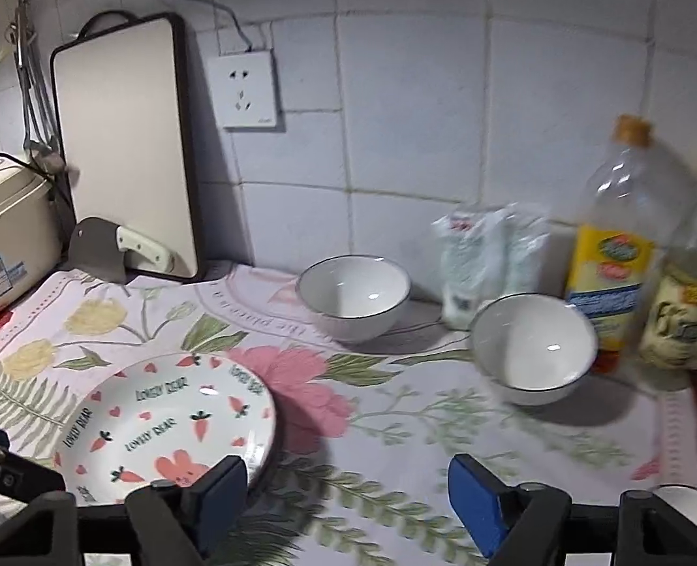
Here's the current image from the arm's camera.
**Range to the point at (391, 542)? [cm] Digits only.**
32.3

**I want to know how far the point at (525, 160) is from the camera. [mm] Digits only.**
450

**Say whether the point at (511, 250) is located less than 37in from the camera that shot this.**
Yep.

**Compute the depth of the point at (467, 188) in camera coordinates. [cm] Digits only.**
49.2

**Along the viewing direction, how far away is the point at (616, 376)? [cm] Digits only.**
45.0

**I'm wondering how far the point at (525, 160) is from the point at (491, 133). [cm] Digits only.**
4.3

